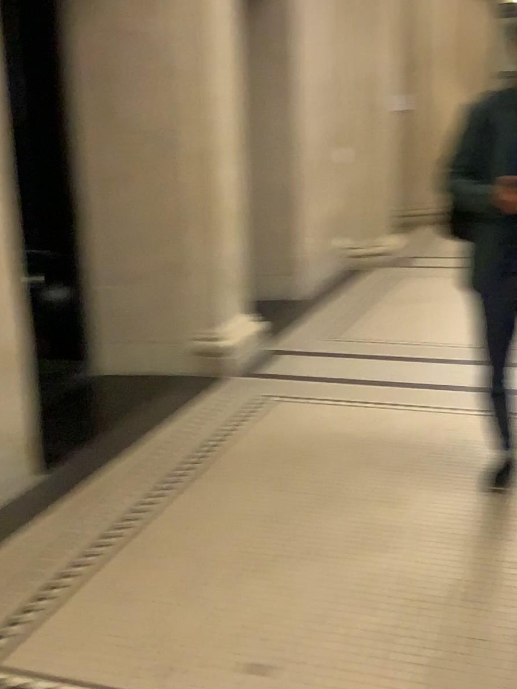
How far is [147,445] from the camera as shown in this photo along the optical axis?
445 centimetres

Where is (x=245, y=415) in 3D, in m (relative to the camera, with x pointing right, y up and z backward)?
(-0.07, -0.37, -4.87)

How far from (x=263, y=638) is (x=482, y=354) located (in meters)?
1.59

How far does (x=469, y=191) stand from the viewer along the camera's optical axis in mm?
3476

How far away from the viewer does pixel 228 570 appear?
3.20 meters

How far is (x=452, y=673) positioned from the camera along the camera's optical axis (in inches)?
99.7

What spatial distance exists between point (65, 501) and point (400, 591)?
59.5 inches

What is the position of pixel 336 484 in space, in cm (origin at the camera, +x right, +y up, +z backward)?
(33, -60, -394)

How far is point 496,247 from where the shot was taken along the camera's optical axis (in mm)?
3492

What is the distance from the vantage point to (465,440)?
4.42 meters

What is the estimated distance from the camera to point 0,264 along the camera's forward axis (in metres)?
3.66

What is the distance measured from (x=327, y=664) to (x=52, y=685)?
0.77 metres

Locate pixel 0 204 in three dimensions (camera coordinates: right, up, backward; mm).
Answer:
(-1015, 552, -3641)

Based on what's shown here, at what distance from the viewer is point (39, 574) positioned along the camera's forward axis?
3190 mm

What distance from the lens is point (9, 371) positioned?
12.3 ft
